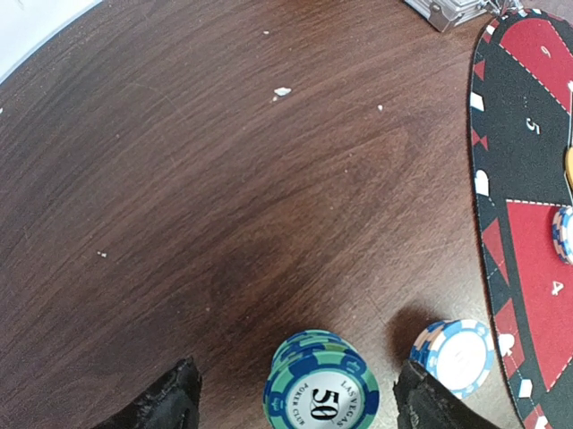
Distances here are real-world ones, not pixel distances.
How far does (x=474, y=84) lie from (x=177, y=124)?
18.9 centimetres

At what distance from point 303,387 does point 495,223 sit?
0.448ft

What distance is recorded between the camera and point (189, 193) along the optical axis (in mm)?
140

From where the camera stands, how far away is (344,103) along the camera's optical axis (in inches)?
6.09

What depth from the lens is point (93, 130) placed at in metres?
0.142

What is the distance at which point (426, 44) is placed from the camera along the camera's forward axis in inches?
6.66

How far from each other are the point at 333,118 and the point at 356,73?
36mm

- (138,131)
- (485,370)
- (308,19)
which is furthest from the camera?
(308,19)

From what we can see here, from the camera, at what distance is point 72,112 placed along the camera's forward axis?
14.3 centimetres

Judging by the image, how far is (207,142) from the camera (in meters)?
0.145

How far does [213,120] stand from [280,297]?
9.6 cm

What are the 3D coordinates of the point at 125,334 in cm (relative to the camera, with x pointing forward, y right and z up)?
(12.5, -8.3, -5.5)

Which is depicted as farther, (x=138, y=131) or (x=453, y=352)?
(x=138, y=131)

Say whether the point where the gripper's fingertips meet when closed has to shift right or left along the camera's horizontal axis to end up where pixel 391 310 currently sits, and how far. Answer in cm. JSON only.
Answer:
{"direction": "right", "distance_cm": 4.6}

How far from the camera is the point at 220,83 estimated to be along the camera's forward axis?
5.98 inches

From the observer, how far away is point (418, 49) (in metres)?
0.167

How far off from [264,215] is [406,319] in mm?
86

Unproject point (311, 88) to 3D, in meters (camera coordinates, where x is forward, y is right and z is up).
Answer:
(0.155, 0.009, 0.075)

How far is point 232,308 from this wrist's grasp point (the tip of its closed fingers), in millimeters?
51

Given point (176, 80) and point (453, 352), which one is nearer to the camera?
point (453, 352)

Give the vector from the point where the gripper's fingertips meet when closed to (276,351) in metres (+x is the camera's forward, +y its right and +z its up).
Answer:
(0.037, -0.010, -0.006)

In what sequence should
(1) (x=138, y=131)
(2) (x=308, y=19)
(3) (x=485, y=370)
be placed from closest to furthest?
1. (3) (x=485, y=370)
2. (1) (x=138, y=131)
3. (2) (x=308, y=19)

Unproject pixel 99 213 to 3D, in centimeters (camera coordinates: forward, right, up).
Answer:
(13.5, -10.2, 0.5)

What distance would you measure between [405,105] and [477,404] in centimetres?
18.0

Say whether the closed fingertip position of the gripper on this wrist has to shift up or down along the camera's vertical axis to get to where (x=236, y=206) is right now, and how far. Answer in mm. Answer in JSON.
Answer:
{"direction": "up", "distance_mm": 61}

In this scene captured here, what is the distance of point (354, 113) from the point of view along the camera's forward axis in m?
0.154
